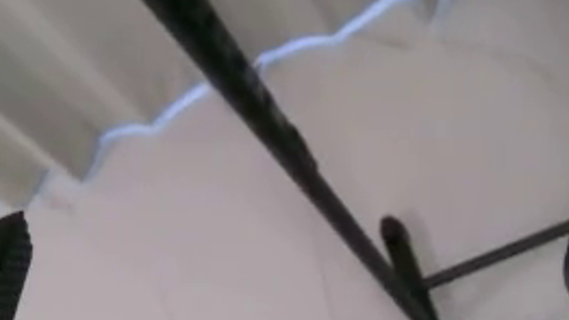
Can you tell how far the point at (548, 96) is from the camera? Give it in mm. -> 1208 millimeters
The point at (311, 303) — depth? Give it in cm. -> 118.0 centimeters
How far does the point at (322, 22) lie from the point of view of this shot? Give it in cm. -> 146.1 centimeters
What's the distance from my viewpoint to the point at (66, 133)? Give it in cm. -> 151.7 centimeters
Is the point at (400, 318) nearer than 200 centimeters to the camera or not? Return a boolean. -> true
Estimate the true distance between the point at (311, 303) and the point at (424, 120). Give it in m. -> 0.385 meters
